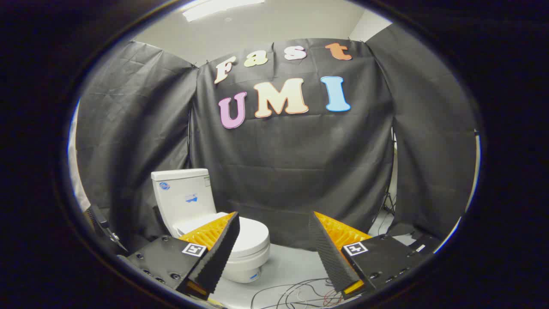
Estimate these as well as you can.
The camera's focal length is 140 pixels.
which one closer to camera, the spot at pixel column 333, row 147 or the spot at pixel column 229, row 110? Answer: spot at pixel column 333, row 147
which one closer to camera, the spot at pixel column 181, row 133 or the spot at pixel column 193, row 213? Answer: spot at pixel column 193, row 213
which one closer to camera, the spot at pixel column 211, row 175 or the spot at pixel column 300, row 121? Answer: spot at pixel column 300, row 121
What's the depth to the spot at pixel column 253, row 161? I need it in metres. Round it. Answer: 0.96
